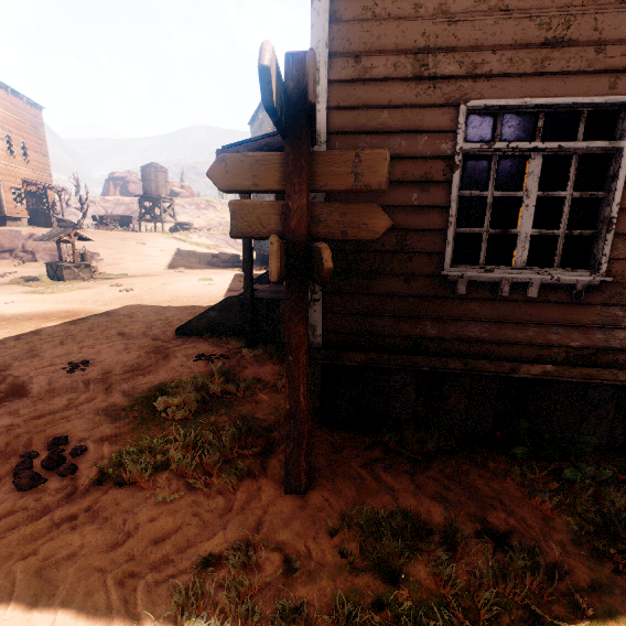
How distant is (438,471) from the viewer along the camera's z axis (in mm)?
3217

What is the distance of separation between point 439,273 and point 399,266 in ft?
1.28

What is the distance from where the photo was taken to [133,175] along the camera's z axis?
6451cm

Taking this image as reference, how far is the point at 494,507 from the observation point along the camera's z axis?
2758 mm

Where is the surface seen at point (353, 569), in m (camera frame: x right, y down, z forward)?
(0.27, 1.68, 2.25)

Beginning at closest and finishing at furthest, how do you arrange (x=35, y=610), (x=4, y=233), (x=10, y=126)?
(x=35, y=610)
(x=4, y=233)
(x=10, y=126)

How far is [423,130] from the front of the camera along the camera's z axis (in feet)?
10.4

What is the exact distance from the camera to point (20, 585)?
2223 millimetres

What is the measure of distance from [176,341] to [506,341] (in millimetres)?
6327

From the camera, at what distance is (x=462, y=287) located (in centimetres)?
336

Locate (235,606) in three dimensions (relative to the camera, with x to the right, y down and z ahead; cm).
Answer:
(-45, 171, 203)

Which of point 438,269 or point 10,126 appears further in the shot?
point 10,126

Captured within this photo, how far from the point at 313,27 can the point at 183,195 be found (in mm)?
61407

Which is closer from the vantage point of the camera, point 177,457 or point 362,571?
point 362,571

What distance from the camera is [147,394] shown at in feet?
16.5

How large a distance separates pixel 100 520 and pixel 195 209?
53.5 metres

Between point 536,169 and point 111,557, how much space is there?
451 cm

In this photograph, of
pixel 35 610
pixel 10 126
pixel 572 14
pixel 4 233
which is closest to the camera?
pixel 35 610

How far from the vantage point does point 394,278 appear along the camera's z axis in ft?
11.5

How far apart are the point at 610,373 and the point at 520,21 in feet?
10.4

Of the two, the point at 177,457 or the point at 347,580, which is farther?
the point at 177,457

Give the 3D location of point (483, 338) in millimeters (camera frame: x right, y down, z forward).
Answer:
(1711, 262, 3445)

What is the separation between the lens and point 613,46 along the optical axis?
281cm
